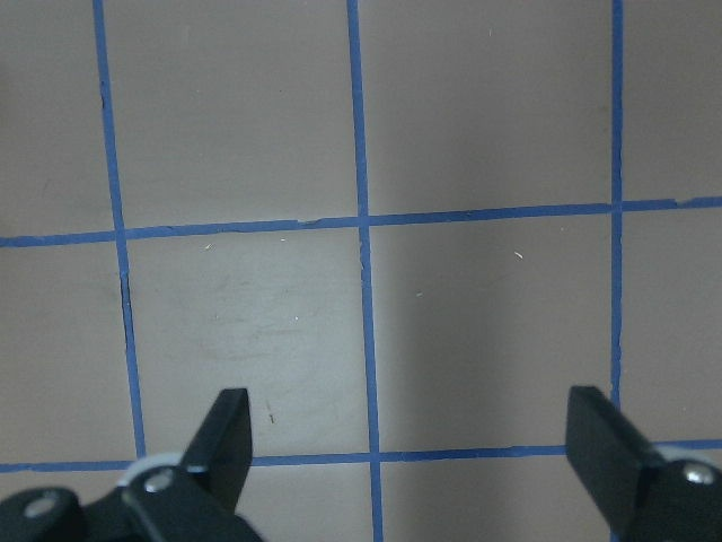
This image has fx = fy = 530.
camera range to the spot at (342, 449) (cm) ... 54
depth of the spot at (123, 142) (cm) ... 51
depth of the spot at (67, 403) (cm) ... 54
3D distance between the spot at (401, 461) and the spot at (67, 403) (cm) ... 35
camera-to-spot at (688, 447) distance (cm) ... 52
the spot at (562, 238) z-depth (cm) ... 50
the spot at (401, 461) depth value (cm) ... 53
